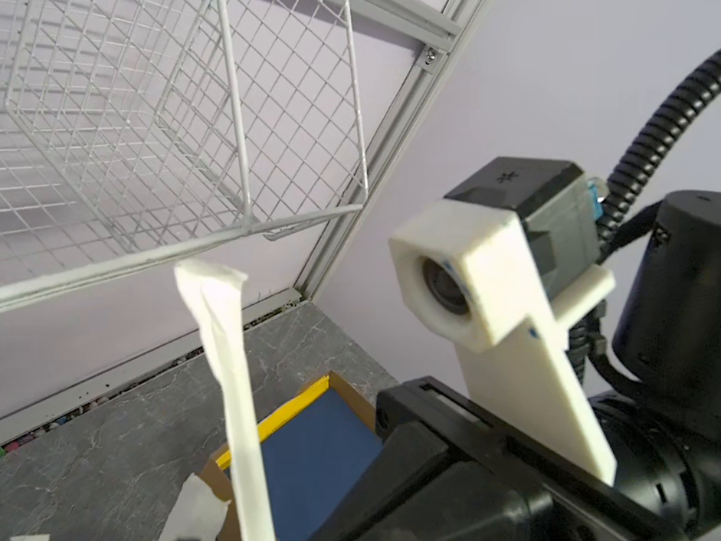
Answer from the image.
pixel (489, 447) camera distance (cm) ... 16.8
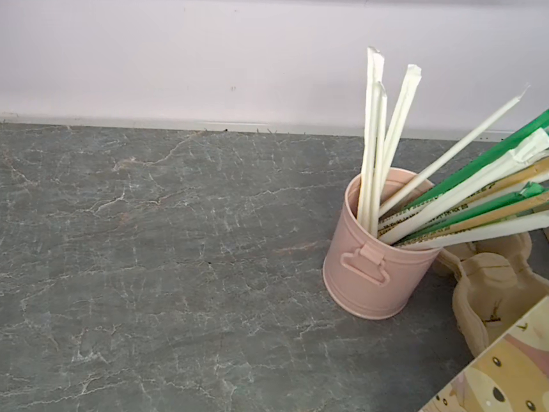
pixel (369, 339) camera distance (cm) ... 45.2
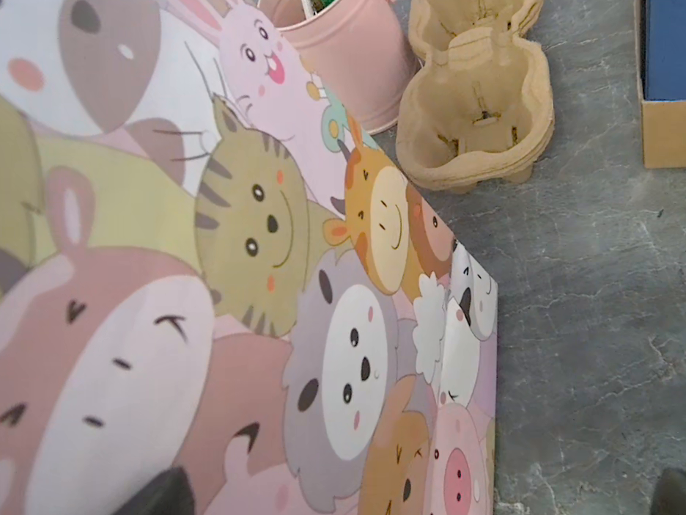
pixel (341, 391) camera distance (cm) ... 15.3
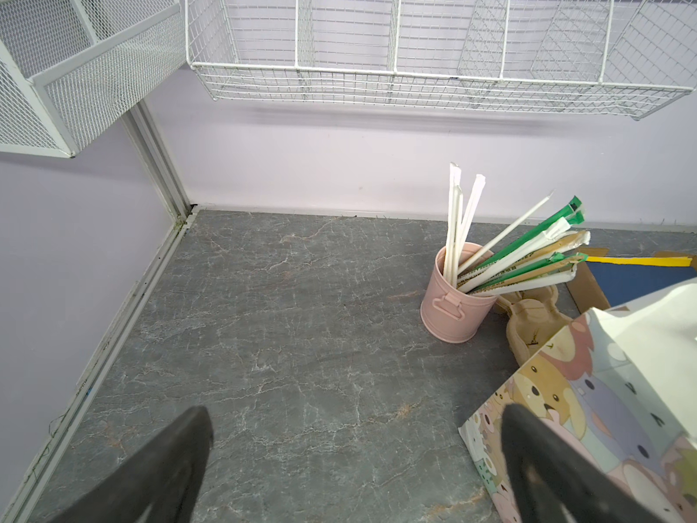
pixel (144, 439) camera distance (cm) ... 37.0
